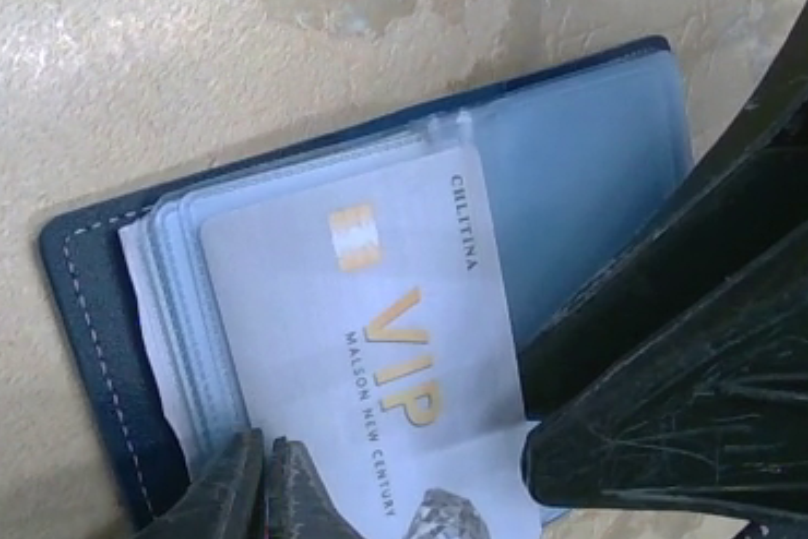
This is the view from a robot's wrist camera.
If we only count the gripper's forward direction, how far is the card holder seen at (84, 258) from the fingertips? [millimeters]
around 18 millimeters
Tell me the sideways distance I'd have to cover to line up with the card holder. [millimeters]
29 millimeters left
